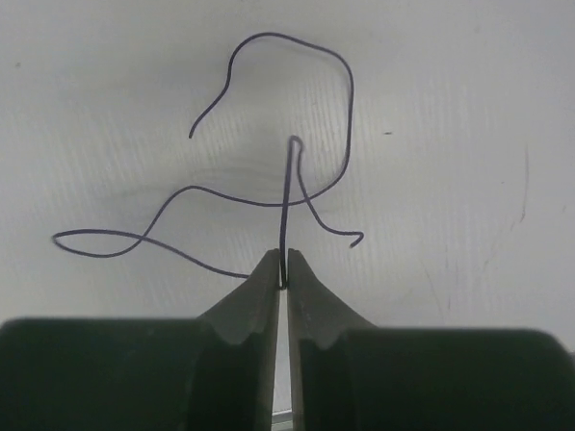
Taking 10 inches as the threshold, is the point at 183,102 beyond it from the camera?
Nope.
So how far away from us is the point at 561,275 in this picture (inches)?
The point at 561,275 sits about 10.3 inches away.
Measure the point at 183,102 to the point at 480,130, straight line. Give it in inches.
About 7.1 inches apart.
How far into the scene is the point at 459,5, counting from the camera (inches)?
Maybe 8.5 inches.
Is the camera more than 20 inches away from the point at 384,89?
Nope.
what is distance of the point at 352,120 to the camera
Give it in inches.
It's roughly 8.8 inches from the lens.
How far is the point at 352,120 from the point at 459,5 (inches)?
Straight line: 3.5 inches.
